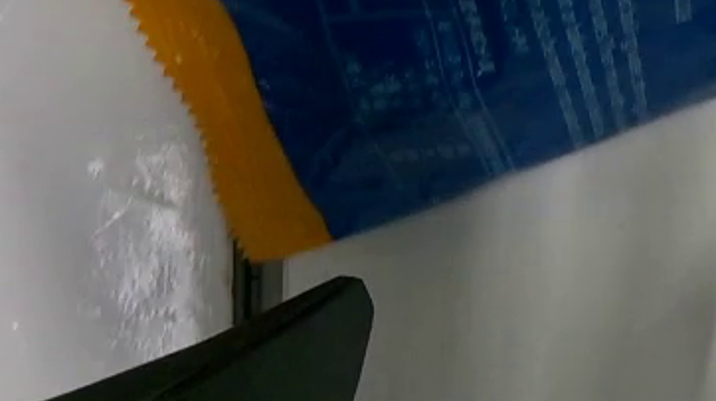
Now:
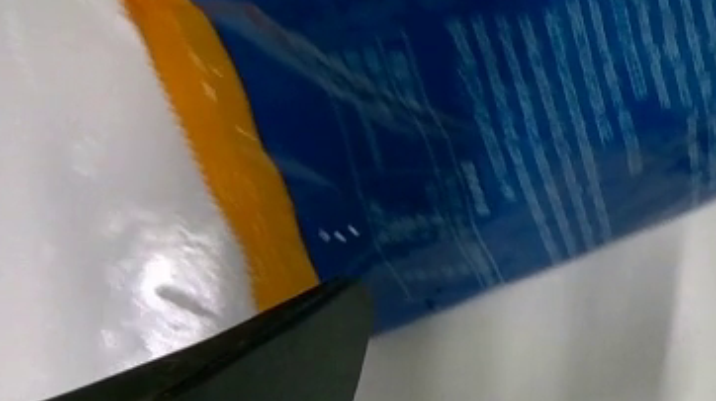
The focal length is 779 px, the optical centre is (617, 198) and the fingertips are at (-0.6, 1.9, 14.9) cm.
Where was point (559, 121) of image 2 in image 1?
out of view
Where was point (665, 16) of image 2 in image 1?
out of view
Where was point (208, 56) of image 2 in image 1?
out of view
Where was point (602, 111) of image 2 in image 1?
out of view
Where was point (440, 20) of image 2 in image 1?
out of view
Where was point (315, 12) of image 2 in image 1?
out of view
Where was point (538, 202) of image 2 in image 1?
[558, 57]
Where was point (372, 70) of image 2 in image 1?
out of view
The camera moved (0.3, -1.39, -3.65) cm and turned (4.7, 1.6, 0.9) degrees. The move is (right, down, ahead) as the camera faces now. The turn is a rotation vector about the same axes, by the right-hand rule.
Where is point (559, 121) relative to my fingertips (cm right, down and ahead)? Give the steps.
Same point in image 1: out of view, so can't triangulate
Depth by eye: about 16.0 cm
Right of the camera = (x - centre x) * depth / focal length = (559 - 617) * 16.0 / 779 = -1.2 cm
Down from the camera = (y - centre y) * depth / focal length = (121 - 198) * 16.0 / 779 = -1.6 cm
Offset = (right, down, depth) - fingertips = (-1.2, -1.6, 16.0) - (-0.6, 1.9, 14.9) = (-0.6, -3.5, 1.1) cm
Between the fingers? no
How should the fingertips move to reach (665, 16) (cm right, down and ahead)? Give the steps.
Same point in image 1: out of view, so can't triangulate
Depth by eye: about 15.3 cm
Right of the camera = (x - centre x) * depth / focal length = (665 - 617) * 15.3 / 779 = 0.9 cm
Down from the camera = (y - centre y) * depth / focal length = (16 - 198) * 15.3 / 779 = -3.6 cm
Offset = (right, down, depth) - fingertips = (0.9, -3.6, 15.3) - (-0.6, 1.9, 14.9) = (1.5, -5.5, 0.4) cm
Between the fingers? no
